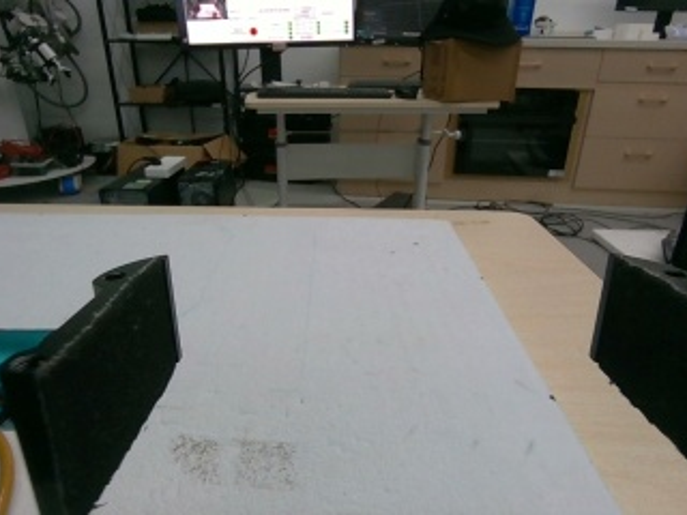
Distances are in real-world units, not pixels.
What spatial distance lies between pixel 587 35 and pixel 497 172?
871mm

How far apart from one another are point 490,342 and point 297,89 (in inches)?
56.56

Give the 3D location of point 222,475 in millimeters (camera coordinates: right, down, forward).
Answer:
(-48, 86, 182)

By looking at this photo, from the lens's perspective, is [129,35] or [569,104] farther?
[129,35]

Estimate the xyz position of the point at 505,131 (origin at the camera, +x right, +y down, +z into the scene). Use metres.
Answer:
(0.900, -0.699, 2.605)

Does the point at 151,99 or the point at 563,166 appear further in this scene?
the point at 151,99

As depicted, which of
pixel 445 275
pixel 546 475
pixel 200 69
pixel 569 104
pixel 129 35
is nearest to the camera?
pixel 546 475

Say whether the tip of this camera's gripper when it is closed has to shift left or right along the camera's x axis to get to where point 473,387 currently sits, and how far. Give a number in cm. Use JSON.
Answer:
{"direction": "right", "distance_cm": 6.0}

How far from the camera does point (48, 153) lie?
2.693 metres

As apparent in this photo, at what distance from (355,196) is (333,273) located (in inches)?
97.74

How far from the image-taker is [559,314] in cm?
34.7

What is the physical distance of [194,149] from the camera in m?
2.556

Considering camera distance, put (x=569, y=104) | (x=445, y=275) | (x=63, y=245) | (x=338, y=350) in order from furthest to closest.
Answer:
(x=569, y=104) > (x=63, y=245) > (x=445, y=275) > (x=338, y=350)

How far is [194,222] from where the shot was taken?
1.463 feet

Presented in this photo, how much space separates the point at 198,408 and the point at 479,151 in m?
2.669

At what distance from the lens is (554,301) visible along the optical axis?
367mm

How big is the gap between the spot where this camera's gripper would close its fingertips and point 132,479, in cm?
13.5

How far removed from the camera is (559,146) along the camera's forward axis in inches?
102.68

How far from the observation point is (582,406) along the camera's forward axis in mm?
251

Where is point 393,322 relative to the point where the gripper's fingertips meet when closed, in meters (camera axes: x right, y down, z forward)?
(0.025, 0.032, 0.180)

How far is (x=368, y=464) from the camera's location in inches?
7.48

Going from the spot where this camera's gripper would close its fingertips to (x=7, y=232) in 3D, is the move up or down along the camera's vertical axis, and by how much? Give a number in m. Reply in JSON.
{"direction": "up", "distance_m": 0.031}

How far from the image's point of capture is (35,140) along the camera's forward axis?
10.095ft

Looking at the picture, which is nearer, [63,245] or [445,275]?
[445,275]

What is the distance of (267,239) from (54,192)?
2877 millimetres

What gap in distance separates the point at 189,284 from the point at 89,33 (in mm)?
3547

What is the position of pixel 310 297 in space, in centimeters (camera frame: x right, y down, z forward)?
(-2.3, 2.7, 31.8)
